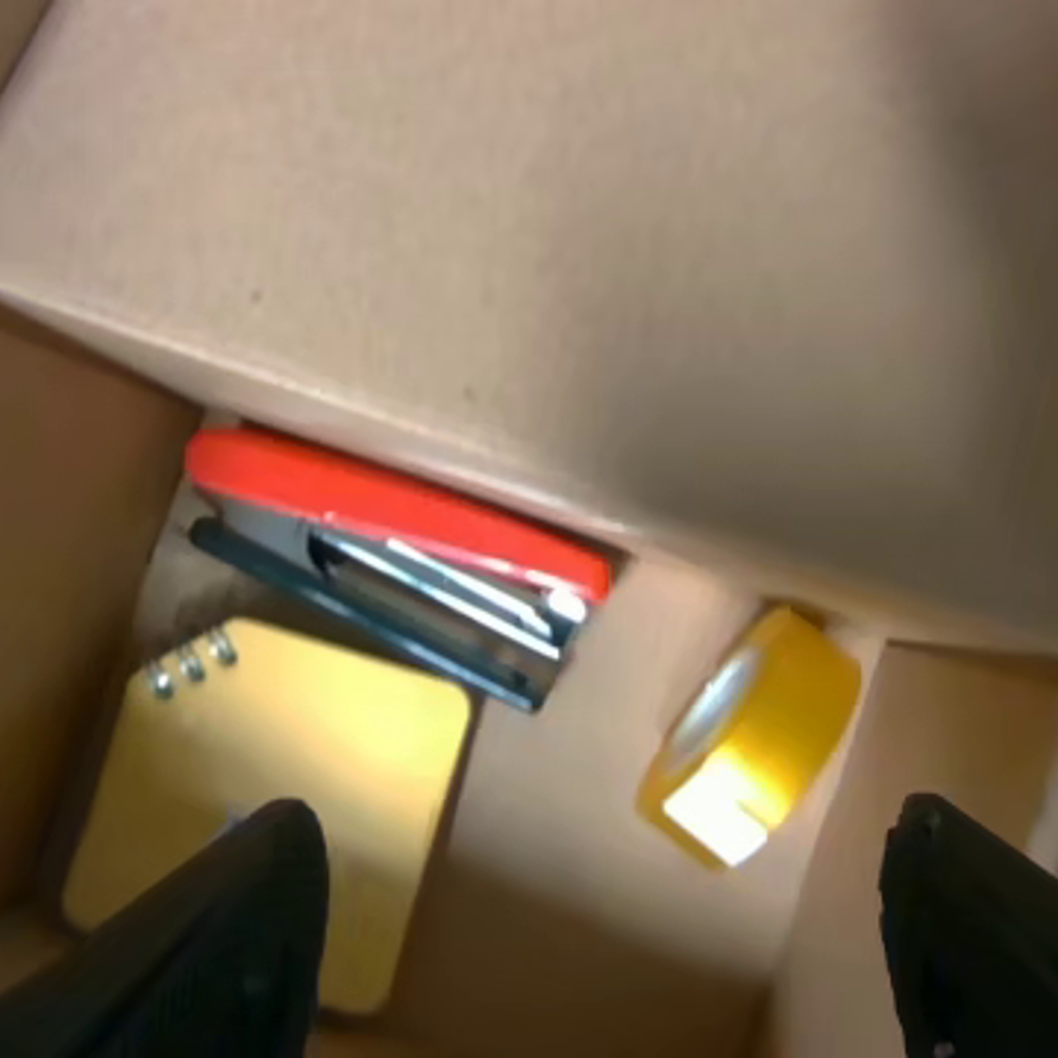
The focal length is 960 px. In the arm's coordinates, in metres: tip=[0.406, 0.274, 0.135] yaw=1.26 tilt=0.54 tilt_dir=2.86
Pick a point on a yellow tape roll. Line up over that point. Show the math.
Yellow tape roll: at (756, 733)
Spot straight below the gripper: (608, 731)
Gap right in the image: about 0.030 m
Gap up in the image: about 0.004 m
Image right, in the arm's axes = (cos(yaw), sin(yaw)) = (cos(1.26), sin(1.26)) = (0.306, 0.952)
Image up, in the arm's axes = (-sin(yaw), cos(yaw)) = (-0.952, 0.306)
Move = gap right * image right + gap up * image up = 0.030 * (0.306, 0.952) + 0.004 * (-0.952, 0.306) = (0.005, 0.030) m
Goal = tip + move = (0.406, 0.274) + (0.005, 0.030) = (0.411, 0.304) m
Length of the move = sqrt(0.005^2 + 0.030^2) = 0.030 m
Lined up already (within 0.02 m)? 0.030 >= 0.02, so no
